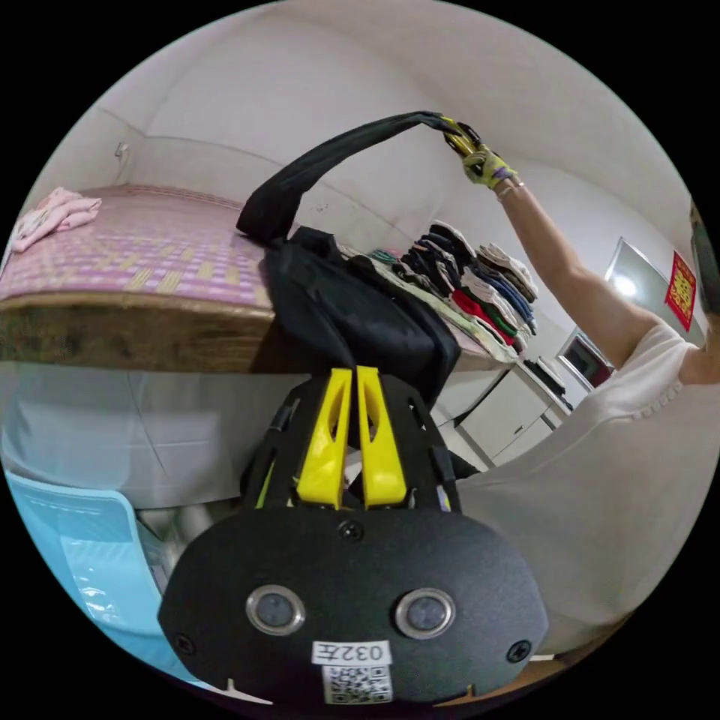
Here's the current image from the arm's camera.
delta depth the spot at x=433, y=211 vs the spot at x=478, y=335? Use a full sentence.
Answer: Subtracting the depth of the spot at x=478, y=335 from that of the spot at x=433, y=211 gives 3.9 feet.
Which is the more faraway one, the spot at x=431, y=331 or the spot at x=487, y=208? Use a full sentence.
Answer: In terms of distance to the camera, between the spot at x=431, y=331 and the spot at x=487, y=208 the larger belongs to the spot at x=487, y=208.
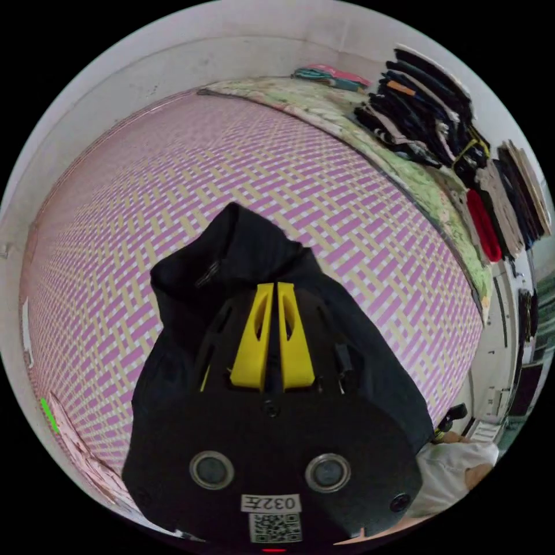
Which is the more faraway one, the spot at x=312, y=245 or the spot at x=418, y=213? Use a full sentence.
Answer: In terms of distance to the camera, between the spot at x=312, y=245 and the spot at x=418, y=213 the larger belongs to the spot at x=418, y=213.
